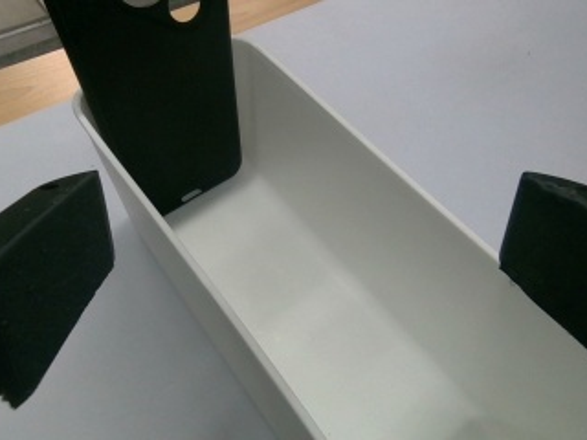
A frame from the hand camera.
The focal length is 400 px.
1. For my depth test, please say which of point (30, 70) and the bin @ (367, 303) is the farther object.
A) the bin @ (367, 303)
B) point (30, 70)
B
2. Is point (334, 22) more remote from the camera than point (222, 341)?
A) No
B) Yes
B
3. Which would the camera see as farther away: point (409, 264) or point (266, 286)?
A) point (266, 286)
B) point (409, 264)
A
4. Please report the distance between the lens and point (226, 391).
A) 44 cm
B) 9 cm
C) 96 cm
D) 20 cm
D
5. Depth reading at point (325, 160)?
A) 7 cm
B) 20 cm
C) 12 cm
B
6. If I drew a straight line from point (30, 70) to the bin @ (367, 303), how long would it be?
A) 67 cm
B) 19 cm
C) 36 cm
C
